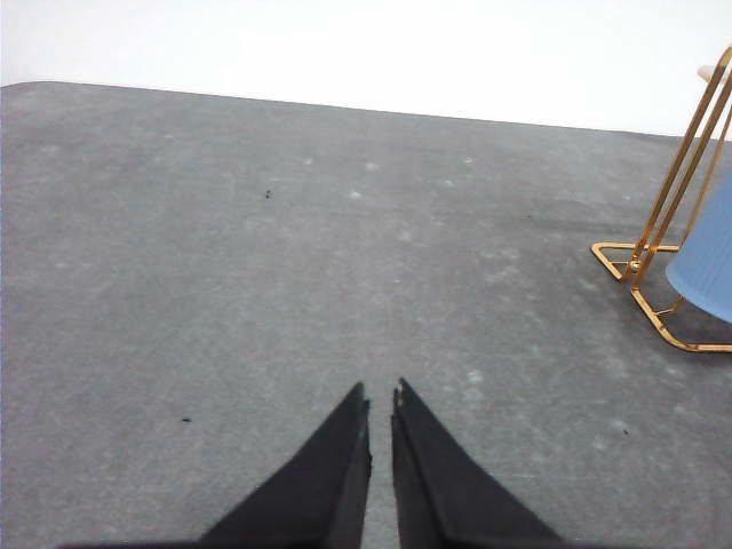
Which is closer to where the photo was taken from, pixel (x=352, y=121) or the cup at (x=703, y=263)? the cup at (x=703, y=263)
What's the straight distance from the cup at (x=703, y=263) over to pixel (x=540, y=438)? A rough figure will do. 14 cm
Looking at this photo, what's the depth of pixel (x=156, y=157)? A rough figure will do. 50 cm
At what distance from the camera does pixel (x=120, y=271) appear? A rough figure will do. 34 cm
